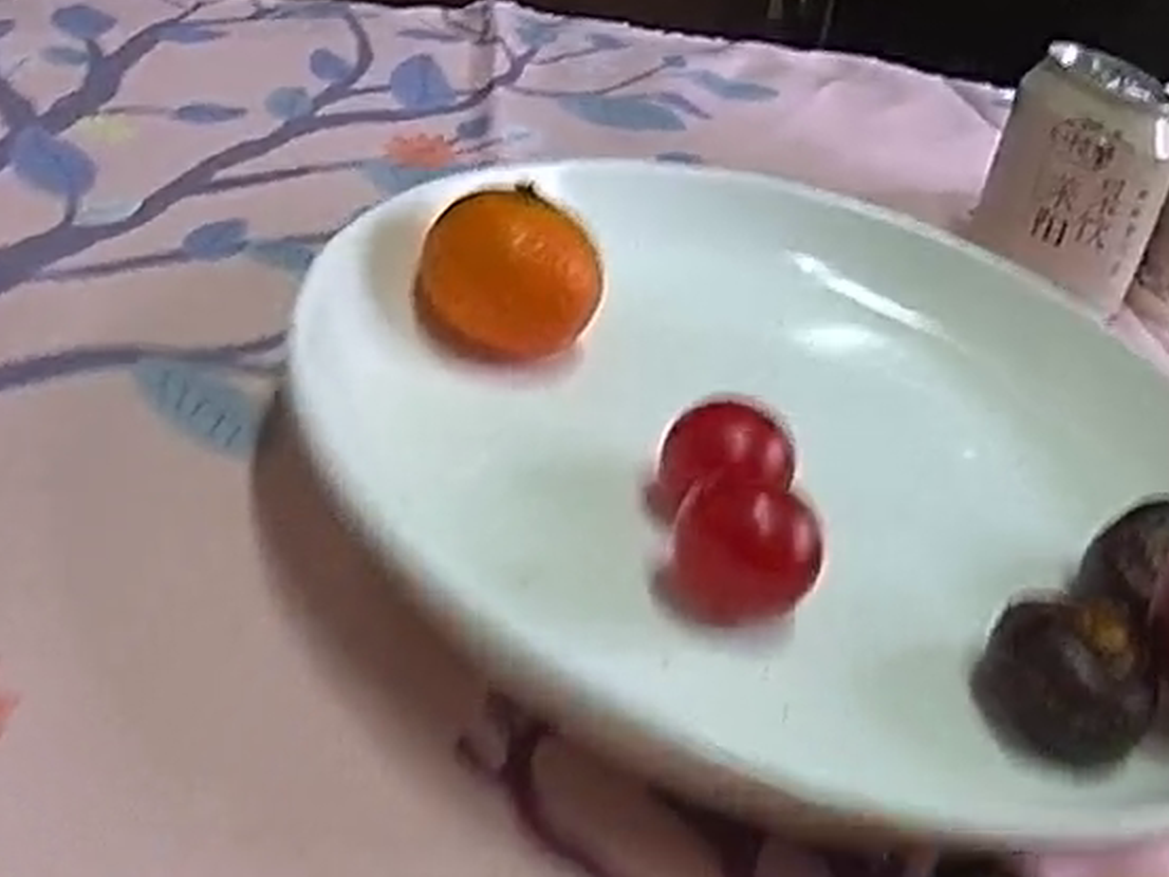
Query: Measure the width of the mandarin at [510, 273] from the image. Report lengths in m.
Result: 0.047 meters
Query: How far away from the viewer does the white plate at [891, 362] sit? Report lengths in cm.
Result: 36.5 centimeters
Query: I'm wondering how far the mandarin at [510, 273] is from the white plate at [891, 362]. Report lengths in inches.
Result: 5.1 inches
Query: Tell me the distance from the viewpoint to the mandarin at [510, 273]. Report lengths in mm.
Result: 310 millimeters
